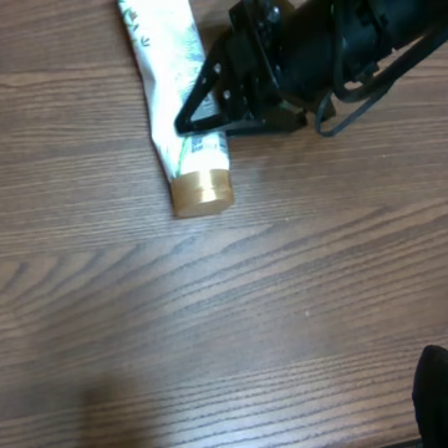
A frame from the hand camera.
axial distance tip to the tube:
30 cm
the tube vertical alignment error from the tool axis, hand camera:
up 8 cm
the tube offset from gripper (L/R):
left 3 cm
